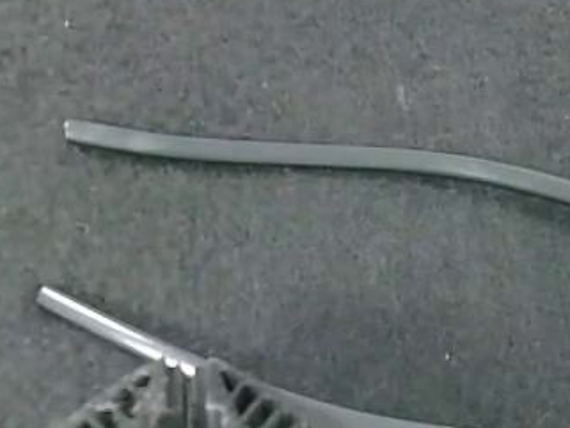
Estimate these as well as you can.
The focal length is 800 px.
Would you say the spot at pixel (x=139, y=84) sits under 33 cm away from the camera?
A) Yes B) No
A
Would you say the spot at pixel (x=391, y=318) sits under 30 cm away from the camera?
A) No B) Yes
B
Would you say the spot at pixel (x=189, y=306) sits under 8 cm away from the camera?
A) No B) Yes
A
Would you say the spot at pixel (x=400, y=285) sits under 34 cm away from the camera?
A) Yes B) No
A
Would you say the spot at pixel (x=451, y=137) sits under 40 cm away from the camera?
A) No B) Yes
B
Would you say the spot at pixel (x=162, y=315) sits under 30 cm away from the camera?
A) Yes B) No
A
